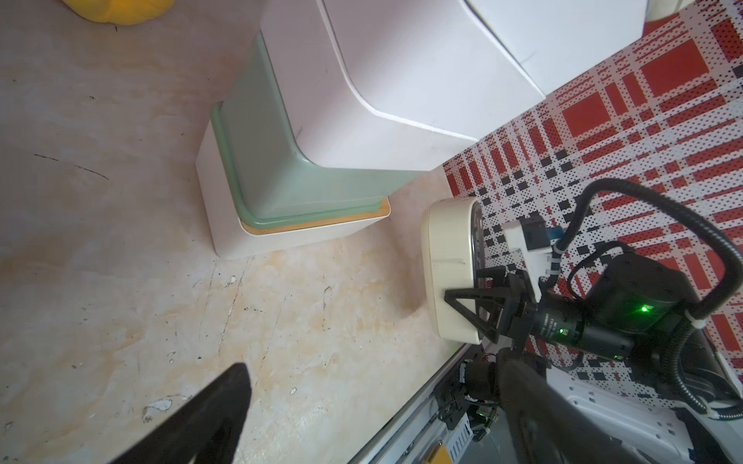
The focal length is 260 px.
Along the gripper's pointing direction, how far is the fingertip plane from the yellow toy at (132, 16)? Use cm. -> Something like 29.2 centimeters.
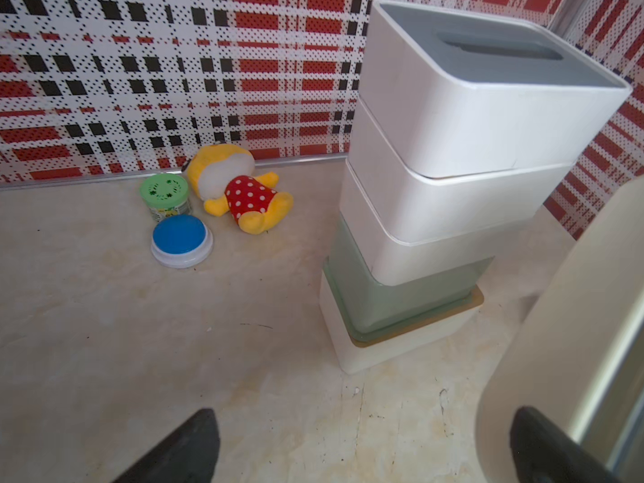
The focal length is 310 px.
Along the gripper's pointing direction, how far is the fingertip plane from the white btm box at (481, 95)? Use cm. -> Something like 12.7 centimeters.
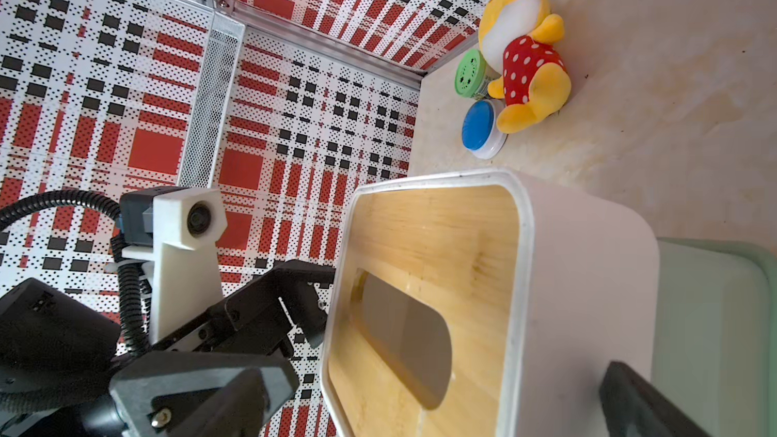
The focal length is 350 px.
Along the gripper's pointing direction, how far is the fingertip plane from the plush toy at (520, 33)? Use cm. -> Something like 39.9 centimeters.
